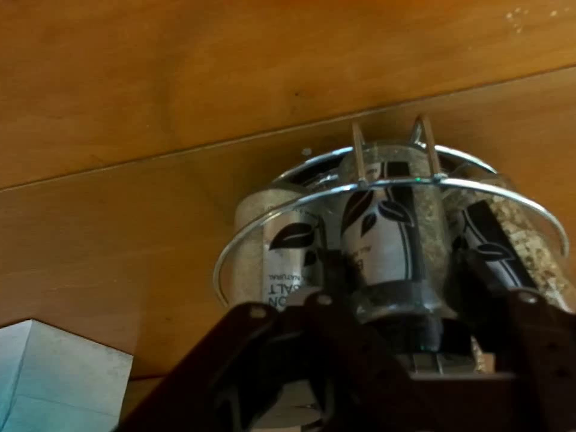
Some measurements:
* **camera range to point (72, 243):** 275 mm.
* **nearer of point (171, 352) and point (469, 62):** Point (469, 62).
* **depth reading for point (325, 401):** 109 mm.
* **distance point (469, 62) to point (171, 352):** 382 mm.
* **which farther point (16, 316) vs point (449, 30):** Point (16, 316).
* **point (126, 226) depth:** 260 mm.
